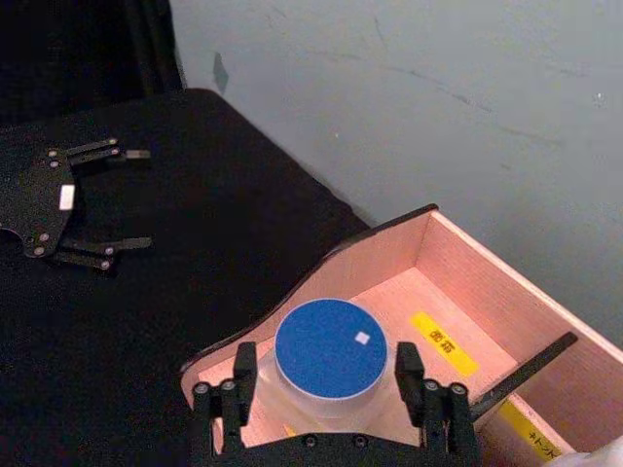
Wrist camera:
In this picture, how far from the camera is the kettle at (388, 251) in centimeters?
I can't see the kettle here.

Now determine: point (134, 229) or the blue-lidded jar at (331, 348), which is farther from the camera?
point (134, 229)

